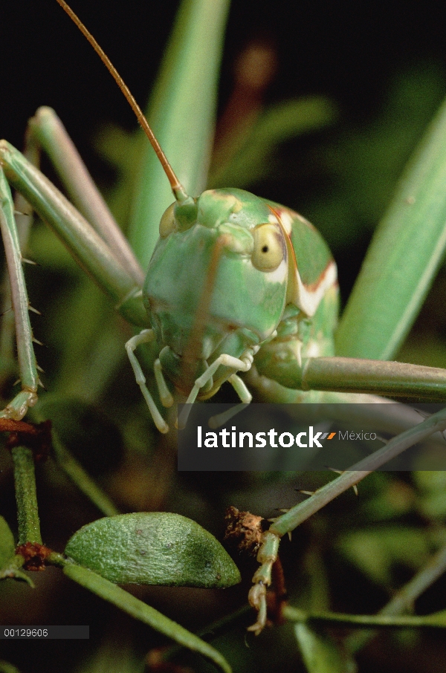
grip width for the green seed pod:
0.4 centimeters
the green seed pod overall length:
1.1 centimeters
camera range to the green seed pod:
5.0 centimeters
